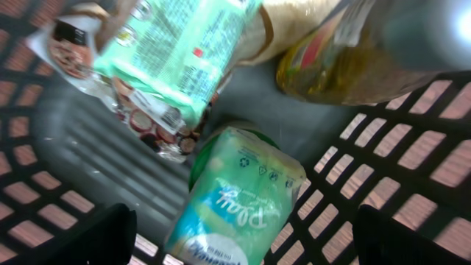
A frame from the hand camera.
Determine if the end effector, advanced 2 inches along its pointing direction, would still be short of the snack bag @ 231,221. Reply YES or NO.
NO
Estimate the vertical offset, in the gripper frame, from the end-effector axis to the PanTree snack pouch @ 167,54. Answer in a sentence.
The gripper's vertical error to the PanTree snack pouch @ 167,54, expressed in its own frame, is 1.9 inches up.
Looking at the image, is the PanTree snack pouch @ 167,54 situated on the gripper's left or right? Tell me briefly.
Going by the photo, left.
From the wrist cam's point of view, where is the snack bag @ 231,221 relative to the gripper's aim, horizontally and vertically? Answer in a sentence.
Move 0.1 inches to the left and 0.8 inches down to align with the snack bag @ 231,221.
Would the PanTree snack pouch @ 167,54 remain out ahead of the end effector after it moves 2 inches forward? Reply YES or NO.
YES
